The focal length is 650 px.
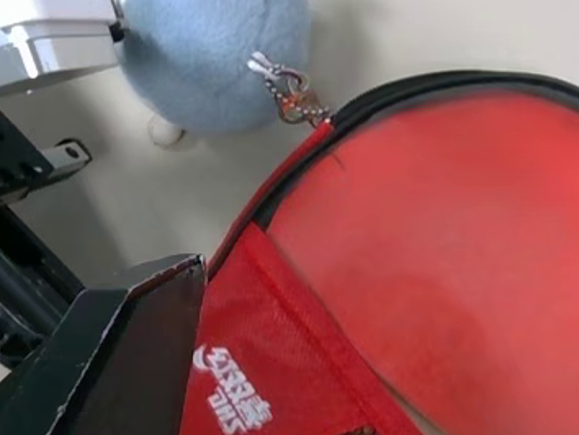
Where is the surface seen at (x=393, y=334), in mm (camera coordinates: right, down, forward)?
(33, 37, 204)

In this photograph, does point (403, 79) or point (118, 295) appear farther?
point (403, 79)

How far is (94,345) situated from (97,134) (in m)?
0.20

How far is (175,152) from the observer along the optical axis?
0.25 metres

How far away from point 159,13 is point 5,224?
0.261 ft

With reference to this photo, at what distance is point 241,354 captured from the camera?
0.20m

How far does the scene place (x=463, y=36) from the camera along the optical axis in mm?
269

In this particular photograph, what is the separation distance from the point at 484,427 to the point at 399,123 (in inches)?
4.29

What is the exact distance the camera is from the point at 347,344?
0.651 feet

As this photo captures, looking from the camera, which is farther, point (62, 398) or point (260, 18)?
point (260, 18)

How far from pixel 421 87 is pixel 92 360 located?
0.19 m

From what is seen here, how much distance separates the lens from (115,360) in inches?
2.79

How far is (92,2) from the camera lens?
0.17m

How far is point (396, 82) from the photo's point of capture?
0.24m

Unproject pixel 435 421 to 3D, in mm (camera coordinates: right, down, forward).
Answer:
(44, 61, 192)

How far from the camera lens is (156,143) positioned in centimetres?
25.5

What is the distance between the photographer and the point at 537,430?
0.19 meters

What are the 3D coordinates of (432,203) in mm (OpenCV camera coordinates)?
(50, -5, 223)

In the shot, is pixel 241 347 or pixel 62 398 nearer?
pixel 62 398

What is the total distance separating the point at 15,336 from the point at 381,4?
0.20 m

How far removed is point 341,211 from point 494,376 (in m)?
0.07
